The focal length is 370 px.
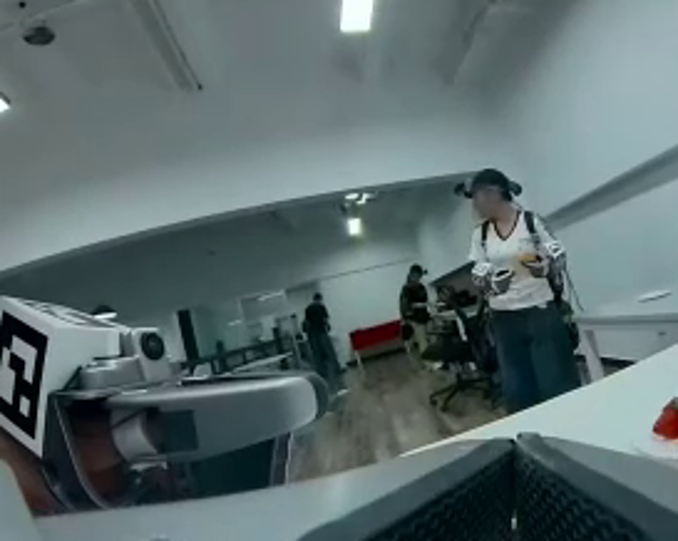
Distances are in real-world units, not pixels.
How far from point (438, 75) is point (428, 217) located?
2402 mm

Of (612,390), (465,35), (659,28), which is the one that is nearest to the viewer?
(612,390)

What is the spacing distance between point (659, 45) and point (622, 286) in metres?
1.728

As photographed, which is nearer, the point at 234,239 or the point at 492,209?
the point at 492,209

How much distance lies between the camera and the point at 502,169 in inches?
129.74

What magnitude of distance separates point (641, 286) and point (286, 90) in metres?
3.451

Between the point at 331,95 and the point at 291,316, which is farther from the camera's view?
the point at 291,316

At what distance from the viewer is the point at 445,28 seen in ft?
9.338

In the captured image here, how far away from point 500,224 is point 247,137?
8.398ft

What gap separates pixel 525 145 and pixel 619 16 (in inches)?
58.62

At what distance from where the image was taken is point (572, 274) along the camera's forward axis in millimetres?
2830

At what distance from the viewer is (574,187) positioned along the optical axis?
92.67 inches

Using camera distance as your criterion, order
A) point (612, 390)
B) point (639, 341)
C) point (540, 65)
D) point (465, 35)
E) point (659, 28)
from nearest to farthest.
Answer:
point (612, 390)
point (659, 28)
point (639, 341)
point (540, 65)
point (465, 35)

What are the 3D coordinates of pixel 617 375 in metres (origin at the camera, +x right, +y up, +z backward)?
(0.482, -0.208, -0.540)

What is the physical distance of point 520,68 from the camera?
8.828ft

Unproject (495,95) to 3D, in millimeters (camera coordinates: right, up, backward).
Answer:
(1402, 1743, -3236)

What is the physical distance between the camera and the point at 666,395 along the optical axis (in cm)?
38.6

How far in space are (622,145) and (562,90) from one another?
728mm

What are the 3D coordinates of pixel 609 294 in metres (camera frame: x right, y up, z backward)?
(2.026, -0.214, -2.359)

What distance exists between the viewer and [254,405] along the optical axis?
0.621ft

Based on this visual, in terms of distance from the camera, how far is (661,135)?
4.663ft

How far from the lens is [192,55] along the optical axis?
10.049 ft

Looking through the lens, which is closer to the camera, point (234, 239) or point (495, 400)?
point (495, 400)
